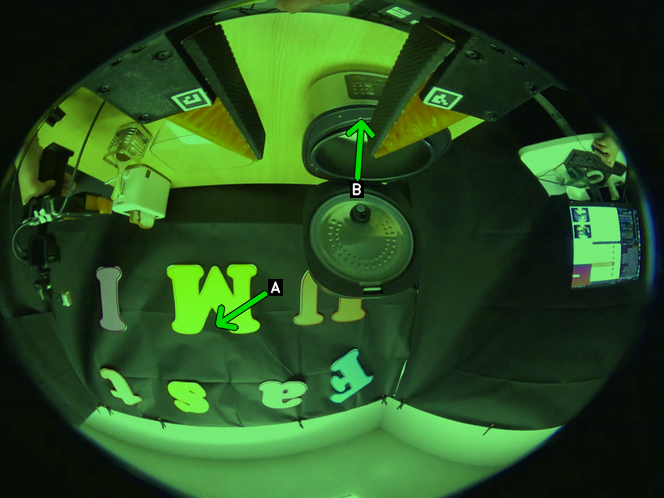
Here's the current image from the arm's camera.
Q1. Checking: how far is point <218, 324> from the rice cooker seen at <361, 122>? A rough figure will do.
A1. Around 32 in.

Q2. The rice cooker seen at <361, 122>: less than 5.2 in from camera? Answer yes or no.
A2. No.

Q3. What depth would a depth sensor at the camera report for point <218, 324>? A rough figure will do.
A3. Around 27 in.

